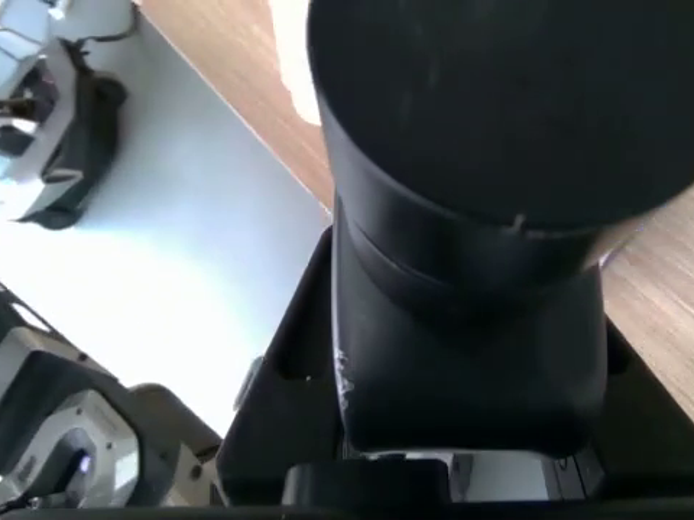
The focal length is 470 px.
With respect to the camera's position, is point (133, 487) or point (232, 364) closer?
point (133, 487)

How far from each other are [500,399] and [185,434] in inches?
19.80

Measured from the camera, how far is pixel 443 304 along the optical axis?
0.196ft

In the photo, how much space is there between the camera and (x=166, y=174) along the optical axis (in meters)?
1.633

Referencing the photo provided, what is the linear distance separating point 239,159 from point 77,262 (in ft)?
2.828

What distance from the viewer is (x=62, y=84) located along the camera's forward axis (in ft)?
5.586

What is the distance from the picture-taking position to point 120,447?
1.508ft

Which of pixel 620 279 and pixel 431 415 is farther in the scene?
pixel 620 279

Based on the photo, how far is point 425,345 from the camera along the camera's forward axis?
66 mm

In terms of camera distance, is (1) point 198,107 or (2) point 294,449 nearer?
(2) point 294,449

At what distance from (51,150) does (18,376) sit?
1416mm

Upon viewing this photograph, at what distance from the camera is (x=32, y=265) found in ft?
6.704

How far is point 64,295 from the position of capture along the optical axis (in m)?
1.888

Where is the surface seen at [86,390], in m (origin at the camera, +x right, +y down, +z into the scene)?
(-0.265, 0.134, 0.506)

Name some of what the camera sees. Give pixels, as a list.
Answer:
- cap (527, 117)

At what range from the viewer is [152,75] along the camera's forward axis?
1.747m

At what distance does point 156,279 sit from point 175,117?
0.550 meters

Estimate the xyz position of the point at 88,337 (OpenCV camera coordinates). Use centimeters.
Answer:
(-91.1, 27.6, 175.6)
